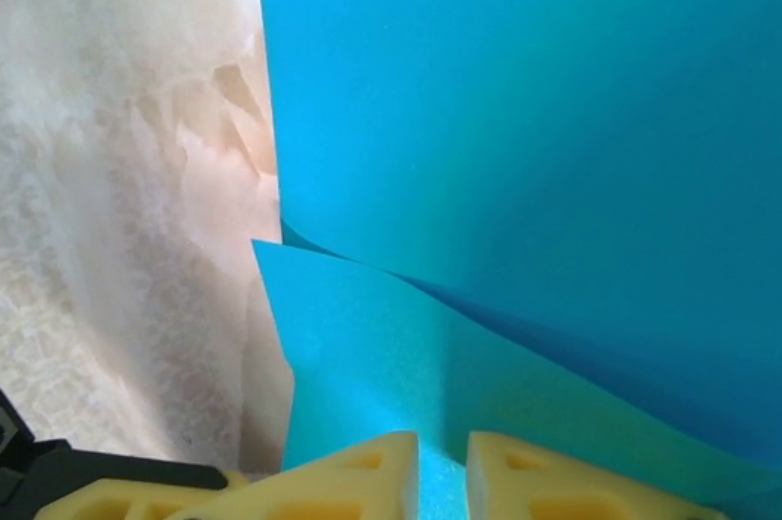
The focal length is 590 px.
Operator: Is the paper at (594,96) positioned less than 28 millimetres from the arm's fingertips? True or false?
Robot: False
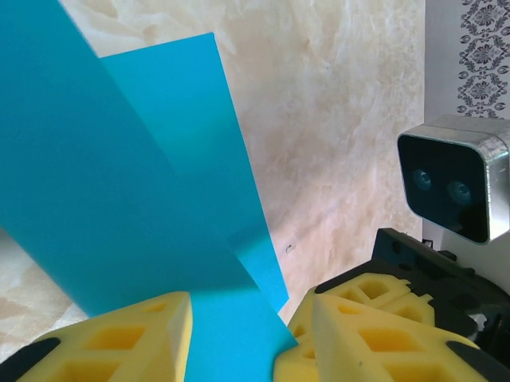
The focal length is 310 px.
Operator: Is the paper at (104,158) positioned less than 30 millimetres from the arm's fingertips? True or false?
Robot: False
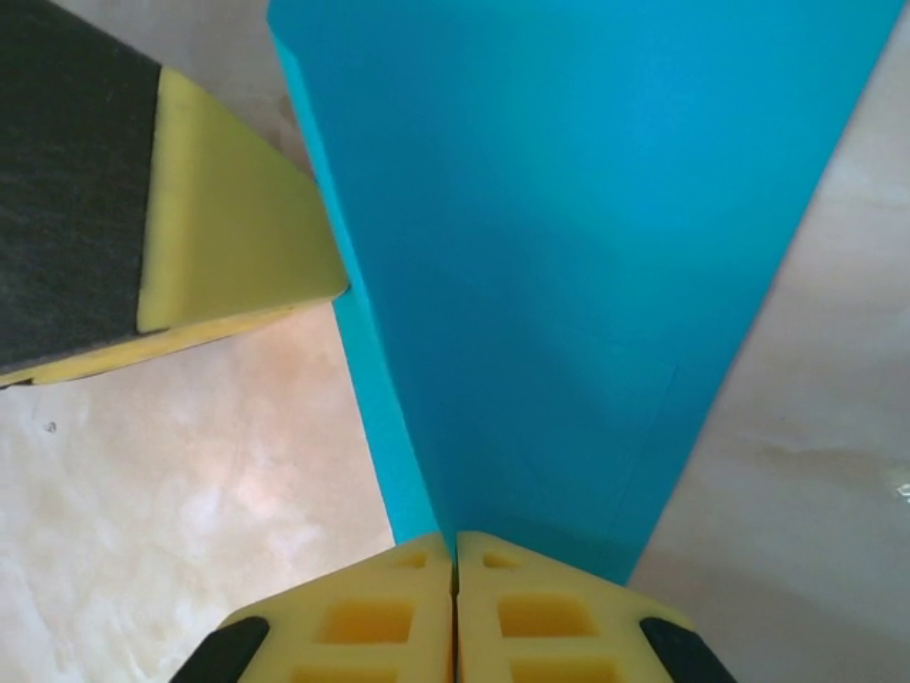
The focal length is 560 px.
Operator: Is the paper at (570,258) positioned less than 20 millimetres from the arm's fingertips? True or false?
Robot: False
